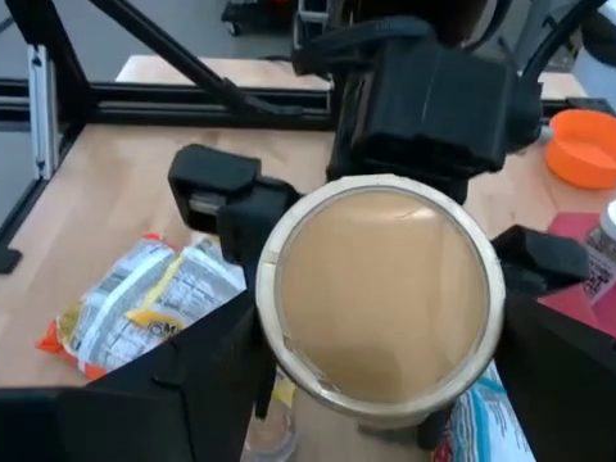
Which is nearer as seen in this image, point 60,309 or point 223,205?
point 223,205

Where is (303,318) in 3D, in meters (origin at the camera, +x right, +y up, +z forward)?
(-0.001, -0.020, 0.094)

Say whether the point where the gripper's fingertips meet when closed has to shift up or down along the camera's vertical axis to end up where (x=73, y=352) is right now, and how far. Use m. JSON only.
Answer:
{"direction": "down", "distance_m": 0.080}

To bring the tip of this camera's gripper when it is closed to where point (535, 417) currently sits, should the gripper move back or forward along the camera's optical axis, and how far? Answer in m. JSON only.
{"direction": "back", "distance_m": 0.029}

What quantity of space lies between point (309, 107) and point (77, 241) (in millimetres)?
338

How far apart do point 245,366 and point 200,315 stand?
25.9 centimetres

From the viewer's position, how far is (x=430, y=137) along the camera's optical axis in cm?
12.9

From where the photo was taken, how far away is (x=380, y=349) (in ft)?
0.299

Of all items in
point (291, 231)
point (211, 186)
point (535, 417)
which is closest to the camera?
point (535, 417)

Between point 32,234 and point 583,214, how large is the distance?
0.561 metres

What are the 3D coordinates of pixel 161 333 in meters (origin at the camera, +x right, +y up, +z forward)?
(-0.117, -0.081, 0.336)

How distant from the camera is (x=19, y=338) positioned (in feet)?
1.243

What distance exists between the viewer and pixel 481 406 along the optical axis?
23.8 centimetres

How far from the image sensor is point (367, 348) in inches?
3.60

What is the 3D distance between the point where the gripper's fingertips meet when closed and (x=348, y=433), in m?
0.254

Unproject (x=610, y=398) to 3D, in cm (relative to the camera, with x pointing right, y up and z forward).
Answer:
(4.6, -2.6, 5.9)

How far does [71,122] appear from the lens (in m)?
0.571

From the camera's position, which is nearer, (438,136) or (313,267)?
(313,267)

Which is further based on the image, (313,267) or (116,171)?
(116,171)

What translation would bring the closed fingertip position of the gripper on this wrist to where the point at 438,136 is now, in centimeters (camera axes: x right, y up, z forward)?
(2.4, 4.9, 2.0)

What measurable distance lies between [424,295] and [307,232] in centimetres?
3.1

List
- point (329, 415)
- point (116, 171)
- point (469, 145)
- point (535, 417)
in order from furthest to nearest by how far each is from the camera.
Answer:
1. point (116, 171)
2. point (329, 415)
3. point (469, 145)
4. point (535, 417)

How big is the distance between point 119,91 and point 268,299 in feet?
1.972

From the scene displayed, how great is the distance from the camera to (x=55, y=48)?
0.506 m

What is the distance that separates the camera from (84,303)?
0.357m

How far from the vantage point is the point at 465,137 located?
0.420 ft

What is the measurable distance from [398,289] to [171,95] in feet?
1.890
